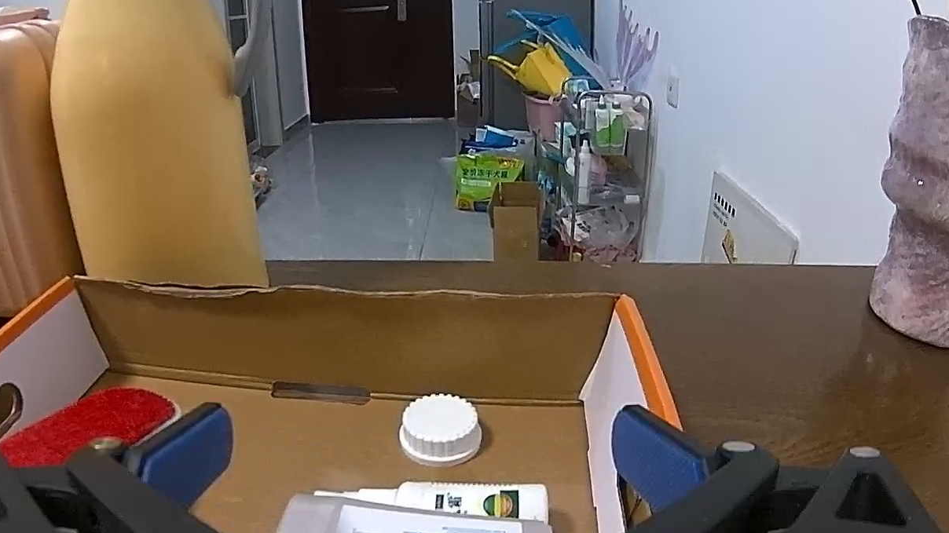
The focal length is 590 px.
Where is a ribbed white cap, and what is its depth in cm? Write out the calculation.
Location: (441, 429)
Edges: (399, 430), (481, 430)
Apparent size = 481 - 399 = 82 px
Physical size ≈ 4.0 cm
Depth = focal length · physical size / apparent size = 590 · 4.0 / 82 = 28.8 cm
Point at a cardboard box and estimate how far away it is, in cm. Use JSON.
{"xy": [345, 334], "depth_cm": 31.0}
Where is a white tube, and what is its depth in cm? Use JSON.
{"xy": [474, 500], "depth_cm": 24.2}
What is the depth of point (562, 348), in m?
0.296
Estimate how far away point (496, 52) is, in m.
2.623
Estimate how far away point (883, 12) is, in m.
0.586
